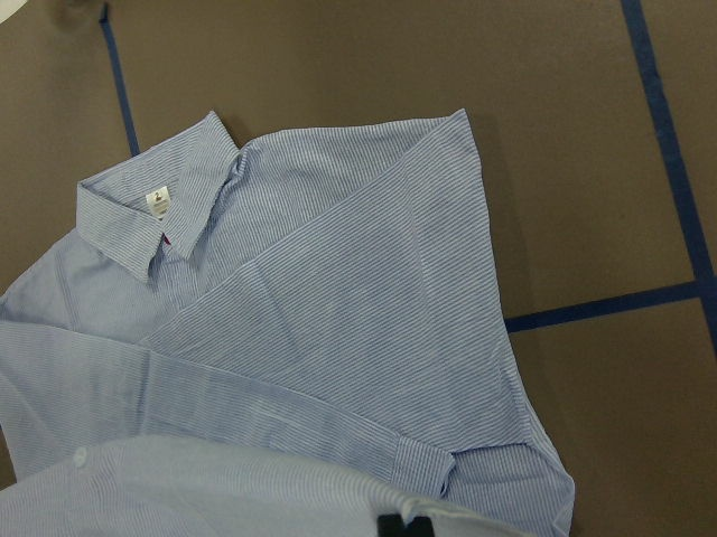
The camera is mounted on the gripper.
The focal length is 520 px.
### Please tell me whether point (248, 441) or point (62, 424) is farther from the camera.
point (62, 424)

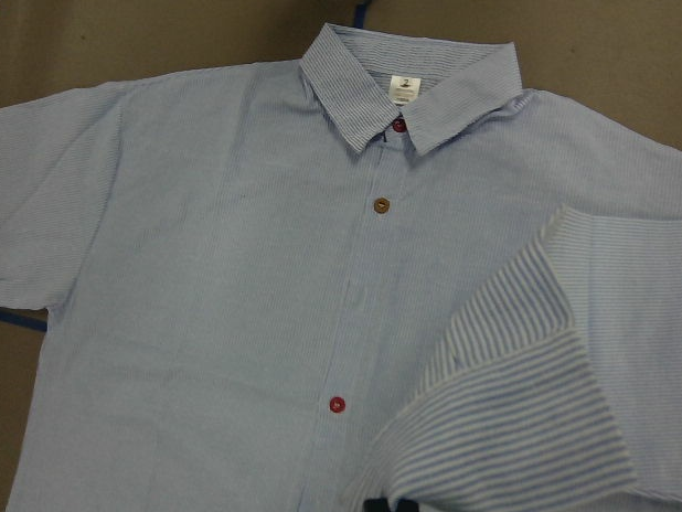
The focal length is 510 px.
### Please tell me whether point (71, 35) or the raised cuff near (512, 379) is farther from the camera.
point (71, 35)

